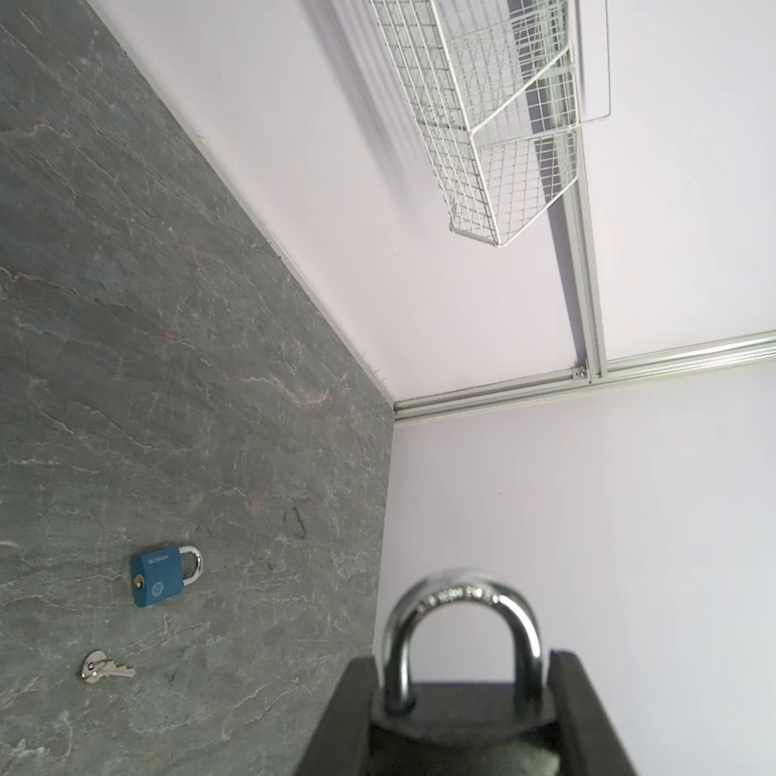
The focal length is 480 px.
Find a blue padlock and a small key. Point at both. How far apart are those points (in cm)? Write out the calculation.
Blue padlock: at (155, 579), depth ≈ 37.6 cm
Small key: at (106, 669), depth ≈ 34.4 cm
Gap in the image plane ≈ 5.3 cm
Depth gap = 37.6 − 34.4 = 3.2 cm
Total distance = √(gap in the image plane² + depth gap²) = √(5.3² + 3.2²) = 6.2 cm
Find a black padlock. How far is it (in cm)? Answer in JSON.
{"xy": [464, 731], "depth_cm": 7.7}
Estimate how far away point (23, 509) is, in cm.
31.1
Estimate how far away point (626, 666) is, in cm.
66.3
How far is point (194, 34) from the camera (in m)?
0.461
